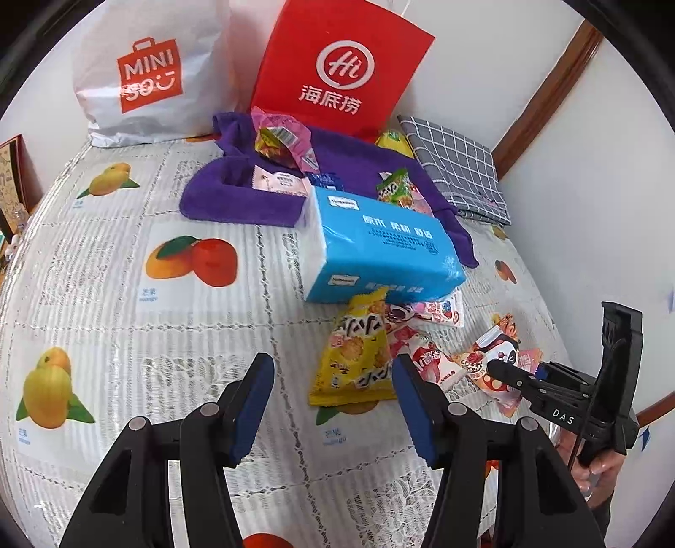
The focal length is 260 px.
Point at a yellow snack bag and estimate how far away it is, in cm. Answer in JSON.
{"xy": [355, 368], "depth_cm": 16.8}
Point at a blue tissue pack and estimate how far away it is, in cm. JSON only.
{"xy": [359, 244], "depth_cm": 19.3}
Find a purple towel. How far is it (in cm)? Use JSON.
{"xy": [219, 193], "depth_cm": 20.6}
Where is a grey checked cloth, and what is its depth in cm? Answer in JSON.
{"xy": [460, 166], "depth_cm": 49.9}
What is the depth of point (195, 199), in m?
0.205
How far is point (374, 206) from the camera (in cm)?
22.9
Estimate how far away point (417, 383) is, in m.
0.090
